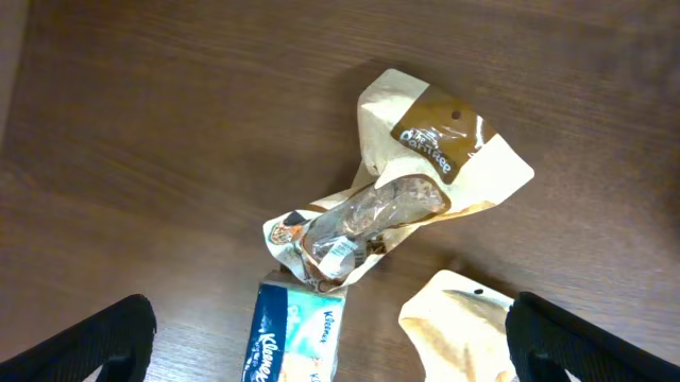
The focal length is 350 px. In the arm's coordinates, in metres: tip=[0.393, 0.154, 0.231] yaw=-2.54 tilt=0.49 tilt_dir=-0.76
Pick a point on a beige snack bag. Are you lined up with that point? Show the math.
Beige snack bag: pixel (442, 169)
Where the gripper would land: (365, 237)
Gap right in the image ≈ 0.065 m
Gap up in the image ≈ 0.060 m
Image right, in the arm's axes = (cos(yaw), sin(yaw)) = (cos(-2.54), sin(-2.54)) = (-0.824, -0.566)
Image up, in the arm's axes = (-sin(yaw), cos(yaw)) = (0.566, -0.824)
Move = gap right · image right + gap up · image up = 0.065 · (-0.824, -0.566) + 0.060 · (0.566, -0.824) = (-0.020, -0.086) m
Goal = tip + move = (0.393, 0.154) + (-0.020, -0.086) = (0.373, 0.068) m
Distance to move = √((-0.020)² + (-0.086)²) = 0.088 m
Lined up (within 0.02 m)? 0.088 ≥ 0.02, so no
